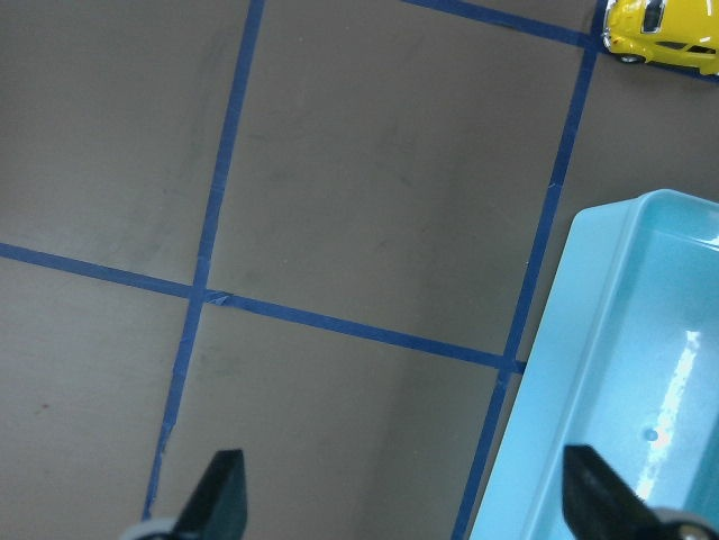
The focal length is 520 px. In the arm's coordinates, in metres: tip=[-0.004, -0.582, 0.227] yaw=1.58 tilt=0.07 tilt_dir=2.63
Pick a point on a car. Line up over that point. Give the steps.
Car: pixel (675, 33)
Going straight down, the gripper lands at: (368, 331)
Error right in the image ≈ 0.203 m
Error up in the image ≈ 0.198 m
Image right, in the arm's axes = (cos(yaw), sin(yaw)) = (cos(1.58), sin(1.58)) = (-0.009, 1.000)
Image up, in the arm's axes = (-sin(yaw), cos(yaw)) = (-1.000, -0.009)
Move = error right × image right + error up × image up = 0.203 × (-0.009, 1.000) + 0.198 × (-1.000, -0.009) = (-0.200, 0.201) m
Goal = tip + move = (-0.004, -0.582) + (-0.200, 0.201) = (-0.204, -0.381) m
Distance to move = √((-0.200)² + 0.201²) = 0.284 m
Lined up before moving (within 0.02 m)? 0.284 ≥ 0.02, so no
